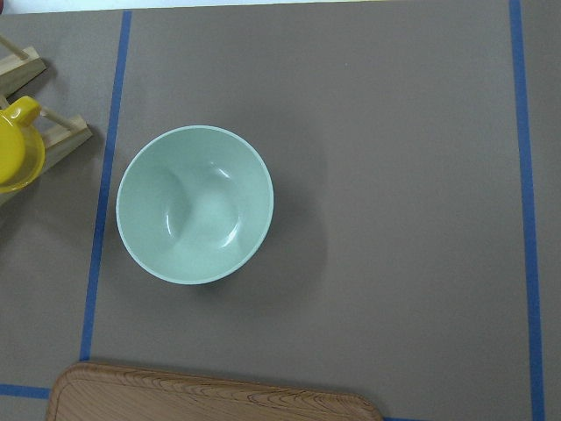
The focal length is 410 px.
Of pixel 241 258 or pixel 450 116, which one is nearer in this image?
pixel 241 258

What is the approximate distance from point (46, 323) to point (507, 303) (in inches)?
16.68

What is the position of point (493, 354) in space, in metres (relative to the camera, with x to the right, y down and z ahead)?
(0.179, 0.120, 0.344)

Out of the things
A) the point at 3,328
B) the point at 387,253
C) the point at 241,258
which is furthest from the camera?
the point at 3,328

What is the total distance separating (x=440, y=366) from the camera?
347 mm

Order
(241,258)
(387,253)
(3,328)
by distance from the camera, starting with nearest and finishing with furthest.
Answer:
1. (241,258)
2. (387,253)
3. (3,328)

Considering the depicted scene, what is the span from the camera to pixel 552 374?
0.336 meters

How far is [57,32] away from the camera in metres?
0.450

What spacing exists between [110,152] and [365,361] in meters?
0.319

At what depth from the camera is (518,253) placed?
1.169 ft

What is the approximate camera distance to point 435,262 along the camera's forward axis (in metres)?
0.362

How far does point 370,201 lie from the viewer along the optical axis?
37.9cm

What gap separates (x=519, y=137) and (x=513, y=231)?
88mm

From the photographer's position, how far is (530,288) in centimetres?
35.0

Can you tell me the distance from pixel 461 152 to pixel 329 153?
0.122 m

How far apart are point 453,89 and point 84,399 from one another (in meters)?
0.443

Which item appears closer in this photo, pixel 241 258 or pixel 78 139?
pixel 241 258

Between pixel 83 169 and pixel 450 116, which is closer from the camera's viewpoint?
pixel 450 116

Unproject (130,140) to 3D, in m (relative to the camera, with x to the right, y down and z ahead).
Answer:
(-0.154, -0.074, 0.416)

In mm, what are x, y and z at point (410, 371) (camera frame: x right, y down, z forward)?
(111, 135, 348)

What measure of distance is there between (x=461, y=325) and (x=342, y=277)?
0.356ft

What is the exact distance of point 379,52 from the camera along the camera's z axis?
15.91 inches

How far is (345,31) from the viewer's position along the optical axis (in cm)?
41.2
